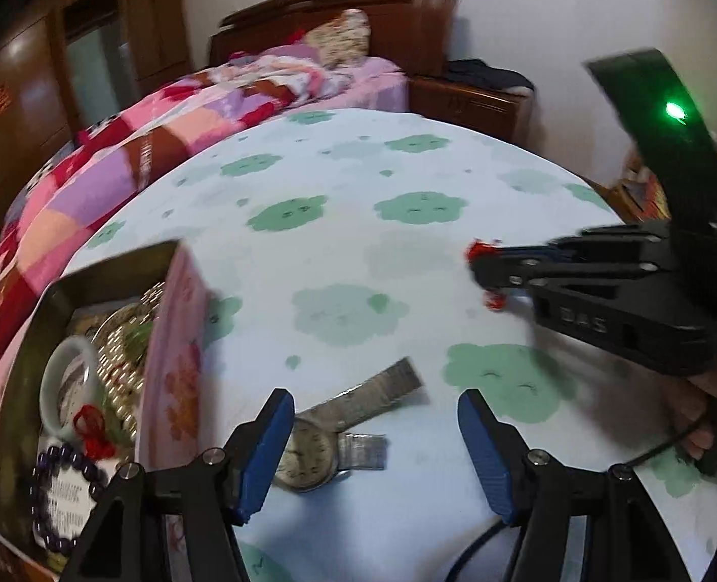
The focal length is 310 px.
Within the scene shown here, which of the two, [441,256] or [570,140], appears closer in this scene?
[441,256]

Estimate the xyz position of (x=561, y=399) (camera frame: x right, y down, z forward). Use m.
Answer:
(0.103, 0.054, 0.127)

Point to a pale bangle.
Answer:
(66,365)

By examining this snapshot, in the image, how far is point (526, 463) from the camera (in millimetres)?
64

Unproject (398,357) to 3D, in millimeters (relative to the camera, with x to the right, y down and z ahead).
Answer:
(21, 34, 157)

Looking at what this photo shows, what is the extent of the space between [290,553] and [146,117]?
1.24m

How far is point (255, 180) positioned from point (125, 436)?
0.841 ft

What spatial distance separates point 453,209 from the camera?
0.771 ft

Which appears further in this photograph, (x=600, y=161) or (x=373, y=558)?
(x=600, y=161)

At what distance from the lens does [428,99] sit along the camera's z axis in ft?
4.02

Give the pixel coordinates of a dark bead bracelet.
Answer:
(58, 491)

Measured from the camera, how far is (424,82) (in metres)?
1.18

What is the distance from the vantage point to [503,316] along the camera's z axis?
16.7 cm

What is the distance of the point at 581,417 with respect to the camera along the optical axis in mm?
118

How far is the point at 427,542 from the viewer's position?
9.4 centimetres

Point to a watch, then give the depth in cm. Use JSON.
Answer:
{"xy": [312, 451], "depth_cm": 12.0}

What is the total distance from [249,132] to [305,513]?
43.9 centimetres

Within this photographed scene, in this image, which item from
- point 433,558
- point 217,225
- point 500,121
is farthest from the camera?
point 500,121

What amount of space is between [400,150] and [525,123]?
1326 millimetres

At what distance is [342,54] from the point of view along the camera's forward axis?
1180 millimetres
